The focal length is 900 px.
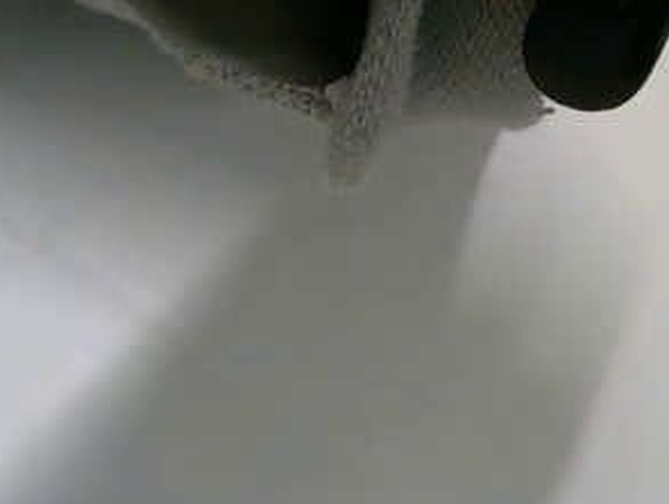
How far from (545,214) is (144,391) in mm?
137

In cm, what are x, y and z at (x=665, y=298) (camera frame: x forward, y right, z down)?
(27.3, 10.4, 1.5)

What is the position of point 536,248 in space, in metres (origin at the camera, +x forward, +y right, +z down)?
(0.265, 0.061, -0.001)

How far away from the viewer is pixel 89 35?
0.828 ft

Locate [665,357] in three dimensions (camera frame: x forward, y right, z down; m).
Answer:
(0.257, 0.097, 0.031)

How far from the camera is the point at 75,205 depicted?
0.22 m

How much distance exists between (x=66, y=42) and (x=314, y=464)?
13.1 cm

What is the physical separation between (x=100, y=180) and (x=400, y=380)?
86mm

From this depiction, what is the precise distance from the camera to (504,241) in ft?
0.86

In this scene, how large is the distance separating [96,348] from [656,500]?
0.14m

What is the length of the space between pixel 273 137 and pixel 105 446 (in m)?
0.10

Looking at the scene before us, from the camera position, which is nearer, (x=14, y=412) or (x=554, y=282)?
(x=14, y=412)

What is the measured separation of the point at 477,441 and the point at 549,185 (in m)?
0.10

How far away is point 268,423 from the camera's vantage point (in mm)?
201

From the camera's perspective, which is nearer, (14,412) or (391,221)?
(14,412)

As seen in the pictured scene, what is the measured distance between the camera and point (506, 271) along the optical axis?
25.5 cm

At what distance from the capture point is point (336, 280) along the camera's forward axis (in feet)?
0.76

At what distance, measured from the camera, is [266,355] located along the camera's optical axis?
211mm

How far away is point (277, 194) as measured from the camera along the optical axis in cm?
24.2

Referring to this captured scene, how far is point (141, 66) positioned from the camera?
0.828 ft
